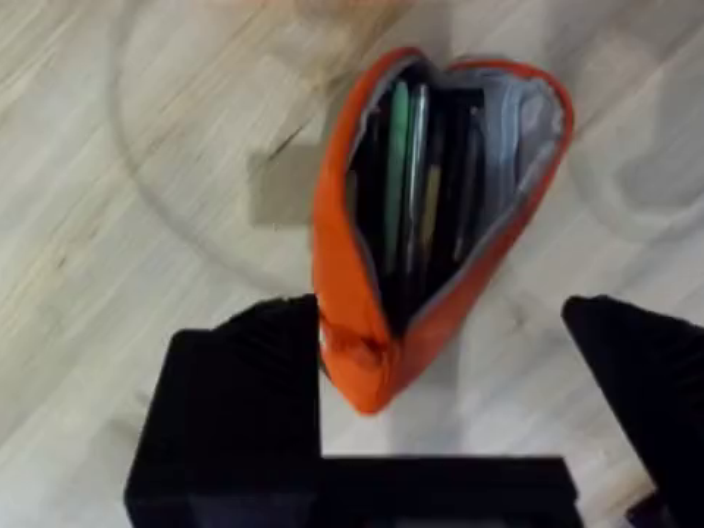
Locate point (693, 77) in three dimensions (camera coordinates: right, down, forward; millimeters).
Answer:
(214, -118, 350)

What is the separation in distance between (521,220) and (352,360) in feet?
0.391

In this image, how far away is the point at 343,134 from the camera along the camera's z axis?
0.838 ft

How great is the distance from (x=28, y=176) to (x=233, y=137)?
0.446 feet

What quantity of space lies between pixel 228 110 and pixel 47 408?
0.259 metres

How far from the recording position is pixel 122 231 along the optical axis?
13.79 inches

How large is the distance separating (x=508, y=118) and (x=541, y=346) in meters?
0.181

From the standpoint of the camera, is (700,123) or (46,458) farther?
(46,458)

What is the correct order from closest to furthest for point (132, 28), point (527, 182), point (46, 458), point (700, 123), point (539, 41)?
point (527, 182) < point (132, 28) < point (539, 41) < point (700, 123) < point (46, 458)

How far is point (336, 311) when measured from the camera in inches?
12.01

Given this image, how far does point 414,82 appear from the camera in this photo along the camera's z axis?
30.1cm

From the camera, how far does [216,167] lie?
1.123 feet

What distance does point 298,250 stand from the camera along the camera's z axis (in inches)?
14.34

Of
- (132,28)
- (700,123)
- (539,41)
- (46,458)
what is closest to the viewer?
(132,28)

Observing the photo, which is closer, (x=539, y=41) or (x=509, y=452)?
(x=539, y=41)

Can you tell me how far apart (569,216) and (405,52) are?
0.582ft

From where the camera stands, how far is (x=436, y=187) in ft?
1.071

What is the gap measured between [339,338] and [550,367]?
0.621ft

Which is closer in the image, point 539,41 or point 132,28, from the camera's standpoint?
point 132,28

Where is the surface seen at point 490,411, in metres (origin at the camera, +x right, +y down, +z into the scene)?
(0.106, 0.113, 0.416)

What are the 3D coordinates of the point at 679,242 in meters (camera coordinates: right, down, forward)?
(0.228, -0.015, 0.386)

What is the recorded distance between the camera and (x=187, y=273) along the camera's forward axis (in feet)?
1.191

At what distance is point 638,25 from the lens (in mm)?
338
